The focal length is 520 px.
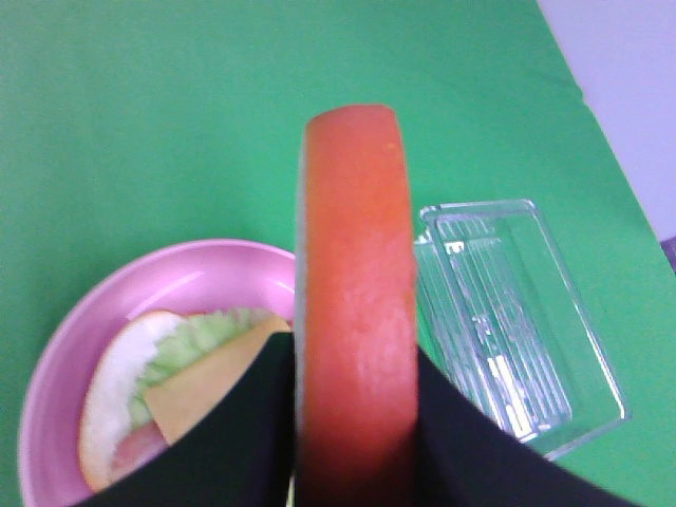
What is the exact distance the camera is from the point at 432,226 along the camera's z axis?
42.3 cm

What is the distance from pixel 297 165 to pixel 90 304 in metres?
0.201

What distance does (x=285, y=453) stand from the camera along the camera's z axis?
100mm

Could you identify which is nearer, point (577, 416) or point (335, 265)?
point (335, 265)

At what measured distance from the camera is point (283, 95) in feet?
1.485

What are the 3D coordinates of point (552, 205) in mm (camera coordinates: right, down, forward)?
(240, -28, 579)

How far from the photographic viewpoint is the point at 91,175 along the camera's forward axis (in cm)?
33.8

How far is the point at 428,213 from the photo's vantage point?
422 millimetres

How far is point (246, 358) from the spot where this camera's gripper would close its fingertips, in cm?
18.3

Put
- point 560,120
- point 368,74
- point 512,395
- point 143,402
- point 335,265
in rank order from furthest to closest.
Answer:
point 560,120
point 368,74
point 512,395
point 143,402
point 335,265

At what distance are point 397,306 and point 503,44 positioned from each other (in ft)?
2.246

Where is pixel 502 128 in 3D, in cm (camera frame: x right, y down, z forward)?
(18.9, -11.6, 59.7)

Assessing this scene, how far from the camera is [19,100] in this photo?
1.109 feet

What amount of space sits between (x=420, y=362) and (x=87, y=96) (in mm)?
344

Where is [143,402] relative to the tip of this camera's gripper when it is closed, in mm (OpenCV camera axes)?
(-97, 55, 144)

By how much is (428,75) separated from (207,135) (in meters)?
0.282

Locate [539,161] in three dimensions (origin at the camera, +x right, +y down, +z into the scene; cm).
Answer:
(23.5, -8.0, 60.5)

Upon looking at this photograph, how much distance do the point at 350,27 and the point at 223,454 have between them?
52.7 cm

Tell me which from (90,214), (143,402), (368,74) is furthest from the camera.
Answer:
(368,74)

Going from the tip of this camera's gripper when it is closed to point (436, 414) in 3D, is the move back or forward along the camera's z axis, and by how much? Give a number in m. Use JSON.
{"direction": "back", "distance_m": 0.039}

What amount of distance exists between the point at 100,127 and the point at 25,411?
19.3cm

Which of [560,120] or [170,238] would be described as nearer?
[170,238]

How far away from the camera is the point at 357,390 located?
0.077 metres

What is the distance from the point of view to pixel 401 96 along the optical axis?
1.749 ft

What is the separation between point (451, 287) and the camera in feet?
1.417

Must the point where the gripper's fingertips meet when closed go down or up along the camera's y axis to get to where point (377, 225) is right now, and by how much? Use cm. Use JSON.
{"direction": "up", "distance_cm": 3.3}
